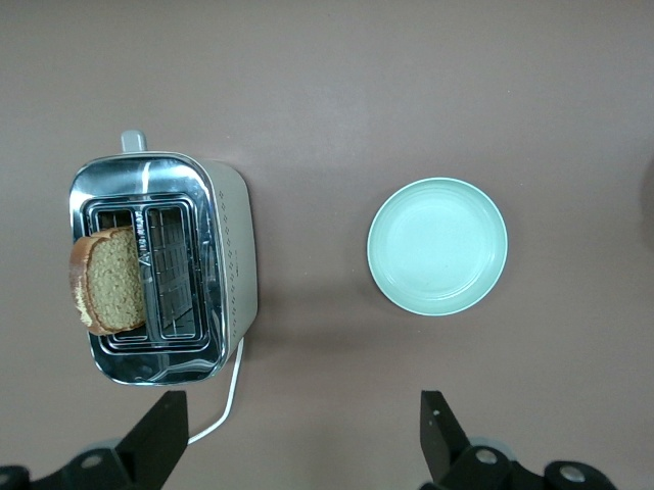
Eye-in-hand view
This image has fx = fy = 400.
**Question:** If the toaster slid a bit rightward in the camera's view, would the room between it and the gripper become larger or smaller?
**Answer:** Smaller.

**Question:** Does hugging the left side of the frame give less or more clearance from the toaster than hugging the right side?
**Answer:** Less.

